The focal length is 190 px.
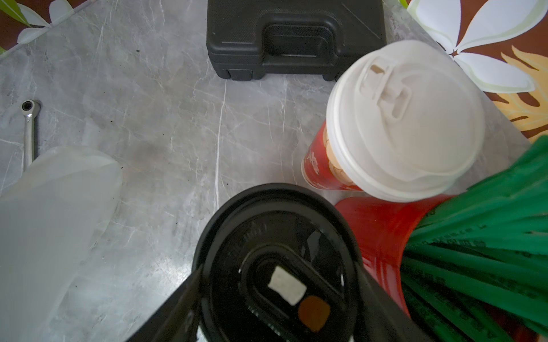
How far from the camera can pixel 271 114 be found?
29.0cm

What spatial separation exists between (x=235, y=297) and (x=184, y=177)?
0.214m

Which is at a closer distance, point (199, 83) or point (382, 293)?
point (382, 293)

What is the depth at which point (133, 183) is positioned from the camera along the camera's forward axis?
0.265 m

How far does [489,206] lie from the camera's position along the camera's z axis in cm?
10.0

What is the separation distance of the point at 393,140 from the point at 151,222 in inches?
11.34

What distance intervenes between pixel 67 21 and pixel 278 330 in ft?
1.536

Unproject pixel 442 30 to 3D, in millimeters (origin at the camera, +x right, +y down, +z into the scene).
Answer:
(296, -227, 334)

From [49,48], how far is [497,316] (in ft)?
1.898

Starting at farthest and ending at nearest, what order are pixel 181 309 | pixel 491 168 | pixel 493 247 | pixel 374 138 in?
pixel 491 168 > pixel 493 247 > pixel 374 138 > pixel 181 309

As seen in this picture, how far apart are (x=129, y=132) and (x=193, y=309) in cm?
27.5

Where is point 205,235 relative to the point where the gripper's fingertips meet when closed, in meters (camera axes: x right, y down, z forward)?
(-0.036, -0.019, 0.006)

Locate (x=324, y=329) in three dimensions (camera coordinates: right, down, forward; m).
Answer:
(0.024, 0.068, 0.088)

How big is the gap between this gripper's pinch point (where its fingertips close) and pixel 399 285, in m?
0.084

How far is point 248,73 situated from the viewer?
0.271 m

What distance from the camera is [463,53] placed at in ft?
1.086

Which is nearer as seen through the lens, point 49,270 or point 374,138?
point 374,138

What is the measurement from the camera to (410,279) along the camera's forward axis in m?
0.173

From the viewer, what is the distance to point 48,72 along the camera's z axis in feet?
0.917

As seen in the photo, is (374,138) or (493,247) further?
(493,247)

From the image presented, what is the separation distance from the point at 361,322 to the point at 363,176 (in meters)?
0.066

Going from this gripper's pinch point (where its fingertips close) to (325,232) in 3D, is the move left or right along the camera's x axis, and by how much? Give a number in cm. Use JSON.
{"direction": "right", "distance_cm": 2.6}

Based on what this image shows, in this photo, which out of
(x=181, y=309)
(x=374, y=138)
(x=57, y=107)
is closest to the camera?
(x=181, y=309)

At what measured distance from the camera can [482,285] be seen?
0.130 metres

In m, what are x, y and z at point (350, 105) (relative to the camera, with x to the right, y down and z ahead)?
(0.042, -0.033, 0.103)

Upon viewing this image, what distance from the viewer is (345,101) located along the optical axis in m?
0.107

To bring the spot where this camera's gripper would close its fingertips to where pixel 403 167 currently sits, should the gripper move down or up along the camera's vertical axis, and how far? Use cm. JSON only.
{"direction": "up", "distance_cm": 5.2}
